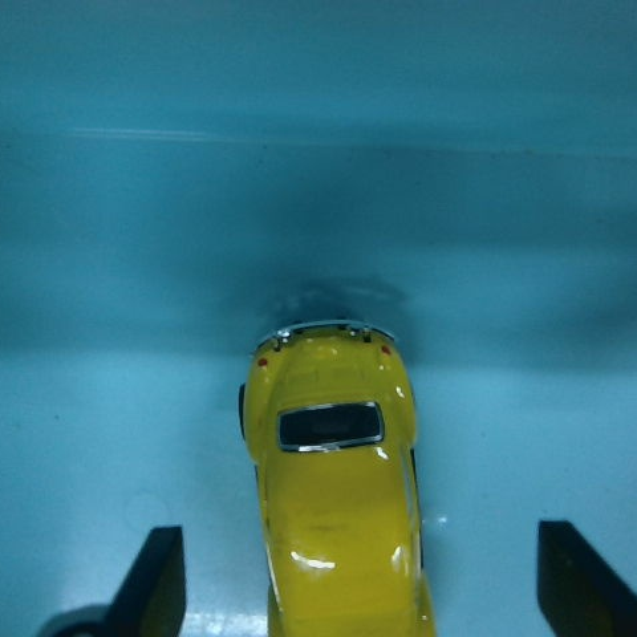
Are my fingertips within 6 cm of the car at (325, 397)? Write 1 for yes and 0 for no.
1
